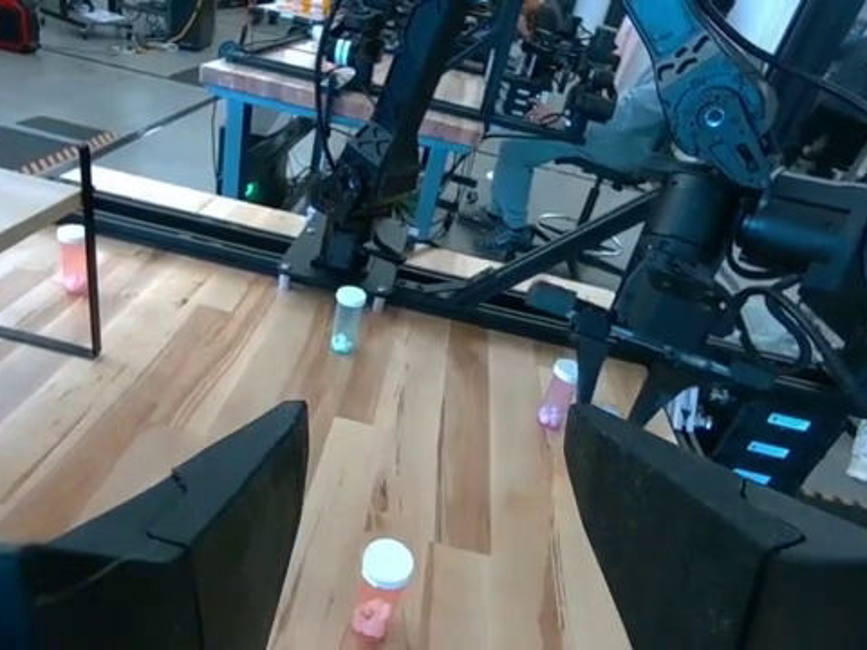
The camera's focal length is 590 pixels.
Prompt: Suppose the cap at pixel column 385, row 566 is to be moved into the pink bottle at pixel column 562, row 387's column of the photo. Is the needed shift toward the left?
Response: no

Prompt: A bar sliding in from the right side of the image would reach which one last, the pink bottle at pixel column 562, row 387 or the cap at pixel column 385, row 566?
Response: the cap

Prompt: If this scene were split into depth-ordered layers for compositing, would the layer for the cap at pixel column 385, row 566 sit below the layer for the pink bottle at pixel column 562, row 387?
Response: no

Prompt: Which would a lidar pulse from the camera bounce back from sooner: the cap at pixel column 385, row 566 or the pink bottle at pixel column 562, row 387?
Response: the cap

